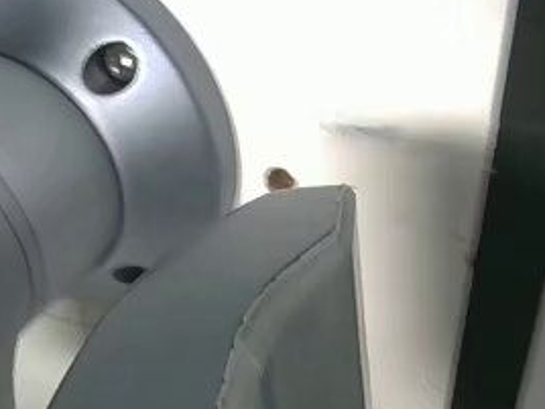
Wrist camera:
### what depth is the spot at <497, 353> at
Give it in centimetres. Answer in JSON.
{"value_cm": 20.9}

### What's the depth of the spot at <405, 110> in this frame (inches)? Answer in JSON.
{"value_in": 7.3}

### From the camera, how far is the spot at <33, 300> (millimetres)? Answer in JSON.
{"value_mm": 182}

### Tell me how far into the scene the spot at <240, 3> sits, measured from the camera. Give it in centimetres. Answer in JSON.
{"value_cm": 19.1}

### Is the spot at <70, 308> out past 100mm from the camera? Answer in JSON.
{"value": true}

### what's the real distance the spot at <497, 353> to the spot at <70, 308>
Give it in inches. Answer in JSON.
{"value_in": 5.7}

